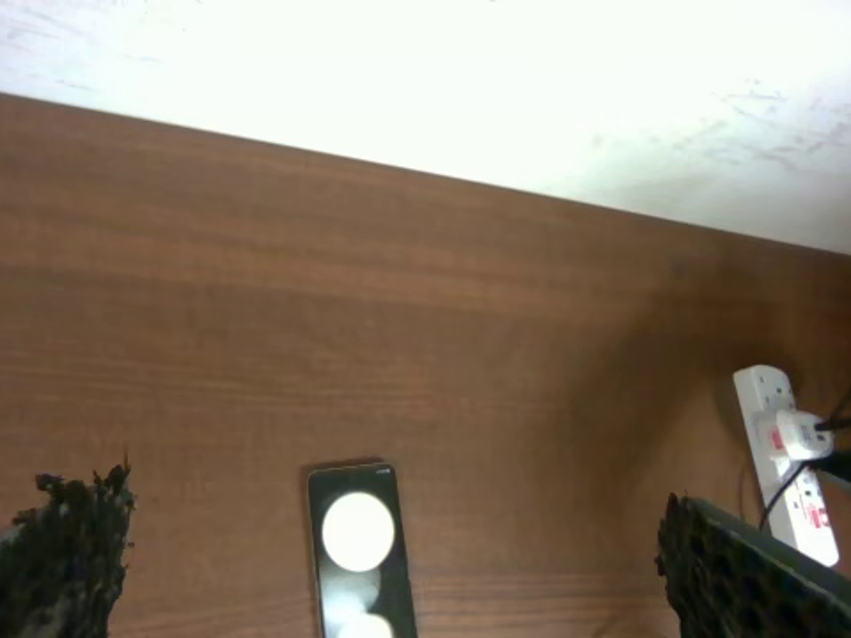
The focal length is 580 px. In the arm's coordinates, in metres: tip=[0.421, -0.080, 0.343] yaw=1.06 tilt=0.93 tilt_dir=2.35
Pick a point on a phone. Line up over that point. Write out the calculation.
Phone: at (355, 497)
Where the gripper would land: (224, 565)
Gap right in the picture ≈ 0.091 m
Gap up in the picture ≈ 0.050 m
Picture right, in the arm's axes = (cos(yaw), sin(yaw)) = (cos(1.06), sin(1.06)) = (0.489, 0.872)
Picture up, in the arm's axes = (-sin(yaw), cos(yaw)) = (-0.872, 0.489)
Move = gap right × picture right + gap up × picture up = 0.091 × (0.489, 0.872) + 0.050 × (-0.872, 0.489) = (0.001, 0.104) m
New position = tip + move = (0.421, -0.080) + (0.001, 0.104) = (0.422, 0.024) m
Distance to move = √(0.001² + 0.104²) = 0.104 m
Lined up already (within 0.02 m)? 0.104 ≥ 0.02, so no
